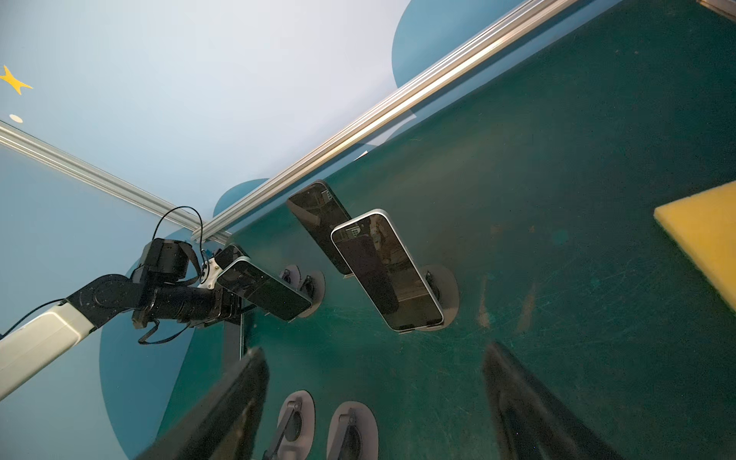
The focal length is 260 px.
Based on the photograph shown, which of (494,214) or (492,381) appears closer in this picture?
(492,381)

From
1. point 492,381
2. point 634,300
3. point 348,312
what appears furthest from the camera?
point 348,312

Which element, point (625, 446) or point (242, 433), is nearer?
point (242, 433)

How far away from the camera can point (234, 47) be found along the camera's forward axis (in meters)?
0.467

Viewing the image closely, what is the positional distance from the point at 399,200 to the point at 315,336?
0.268m

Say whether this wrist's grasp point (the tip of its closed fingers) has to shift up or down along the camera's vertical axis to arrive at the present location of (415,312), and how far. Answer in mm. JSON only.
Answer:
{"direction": "down", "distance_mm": 58}

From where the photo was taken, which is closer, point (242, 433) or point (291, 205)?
point (242, 433)

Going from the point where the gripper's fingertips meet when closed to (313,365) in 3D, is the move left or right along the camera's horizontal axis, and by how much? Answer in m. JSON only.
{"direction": "left", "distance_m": 0.092}

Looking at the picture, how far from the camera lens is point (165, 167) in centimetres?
69.4

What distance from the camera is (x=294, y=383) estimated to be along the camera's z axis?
42.6cm

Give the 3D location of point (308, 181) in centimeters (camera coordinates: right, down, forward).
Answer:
(-16.8, -7.4, 70.0)

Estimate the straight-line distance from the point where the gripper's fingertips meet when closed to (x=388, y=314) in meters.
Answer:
0.225

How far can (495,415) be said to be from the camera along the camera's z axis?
0.081 metres

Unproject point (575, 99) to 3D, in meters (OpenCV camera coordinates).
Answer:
(0.285, -0.143, 0.360)

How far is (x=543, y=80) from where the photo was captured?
1.334 ft

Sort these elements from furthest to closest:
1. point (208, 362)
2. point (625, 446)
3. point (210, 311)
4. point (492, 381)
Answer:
point (208, 362) > point (210, 311) > point (625, 446) > point (492, 381)

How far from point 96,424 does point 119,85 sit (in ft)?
2.232

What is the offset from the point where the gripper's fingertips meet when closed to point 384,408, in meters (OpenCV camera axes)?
(0.018, 0.181, 0.228)

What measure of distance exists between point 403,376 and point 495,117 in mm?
393

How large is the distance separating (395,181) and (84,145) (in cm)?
78.9

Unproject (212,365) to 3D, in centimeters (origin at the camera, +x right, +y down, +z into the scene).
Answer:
(-36.4, 33.4, 59.6)

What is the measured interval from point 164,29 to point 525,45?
0.624 metres

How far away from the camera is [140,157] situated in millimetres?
672

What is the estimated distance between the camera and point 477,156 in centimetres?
41.7

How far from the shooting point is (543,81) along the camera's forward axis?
0.406 m

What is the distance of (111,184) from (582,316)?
40.73 inches

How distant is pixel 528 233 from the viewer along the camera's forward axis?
0.315m
